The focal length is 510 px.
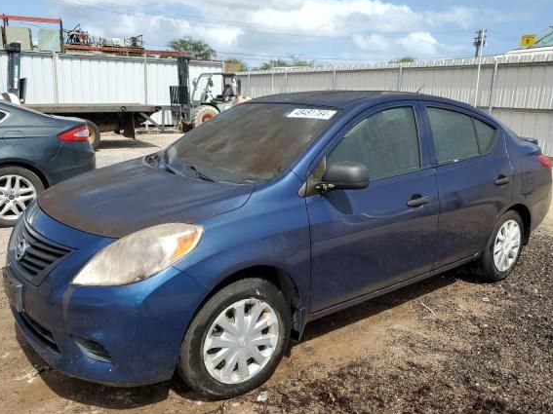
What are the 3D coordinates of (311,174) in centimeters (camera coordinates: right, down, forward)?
(21, -19, 302)

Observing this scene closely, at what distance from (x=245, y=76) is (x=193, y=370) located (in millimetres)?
23388

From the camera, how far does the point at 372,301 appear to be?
4194 millimetres

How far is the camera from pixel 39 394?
2.79 meters

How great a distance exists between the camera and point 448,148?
393 cm

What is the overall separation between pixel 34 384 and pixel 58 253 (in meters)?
0.87

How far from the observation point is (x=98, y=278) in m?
2.40

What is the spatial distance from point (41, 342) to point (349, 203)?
6.19 feet

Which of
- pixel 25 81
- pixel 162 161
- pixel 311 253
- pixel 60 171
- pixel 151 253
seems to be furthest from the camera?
pixel 25 81

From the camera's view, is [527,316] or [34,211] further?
[527,316]

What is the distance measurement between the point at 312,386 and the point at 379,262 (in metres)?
0.92

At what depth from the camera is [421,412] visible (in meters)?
2.74

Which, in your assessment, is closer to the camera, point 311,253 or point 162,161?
point 311,253

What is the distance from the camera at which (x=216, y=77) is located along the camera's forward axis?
2145 centimetres

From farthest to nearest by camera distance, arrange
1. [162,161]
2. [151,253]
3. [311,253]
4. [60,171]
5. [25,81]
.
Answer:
1. [25,81]
2. [60,171]
3. [162,161]
4. [311,253]
5. [151,253]

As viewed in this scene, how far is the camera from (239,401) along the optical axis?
110 inches

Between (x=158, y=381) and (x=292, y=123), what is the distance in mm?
1830

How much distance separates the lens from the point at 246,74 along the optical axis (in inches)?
970

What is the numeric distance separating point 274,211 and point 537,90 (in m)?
12.5

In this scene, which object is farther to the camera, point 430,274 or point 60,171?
point 60,171

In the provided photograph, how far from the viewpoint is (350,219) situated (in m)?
3.12

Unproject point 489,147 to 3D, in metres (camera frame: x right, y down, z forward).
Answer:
(1.76, -0.49, 4.30)

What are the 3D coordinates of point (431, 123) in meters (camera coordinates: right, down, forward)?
(1.15, -0.62, 3.87)
